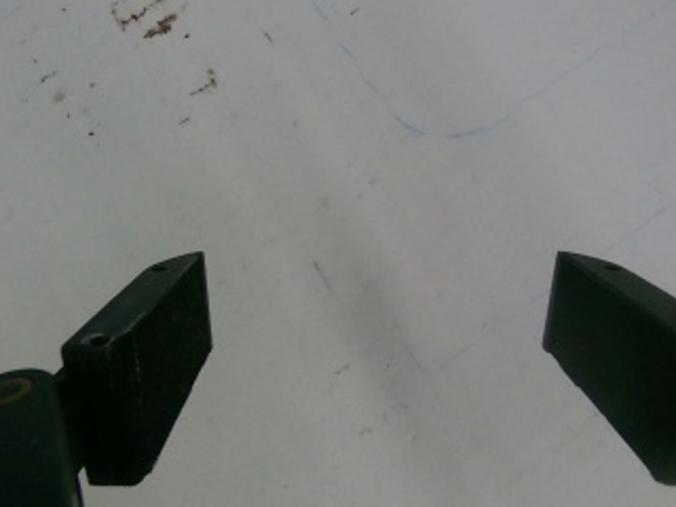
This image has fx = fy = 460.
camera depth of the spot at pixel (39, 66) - 20.0 cm
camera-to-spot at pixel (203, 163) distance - 19.7 cm
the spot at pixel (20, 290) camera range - 19.5 cm
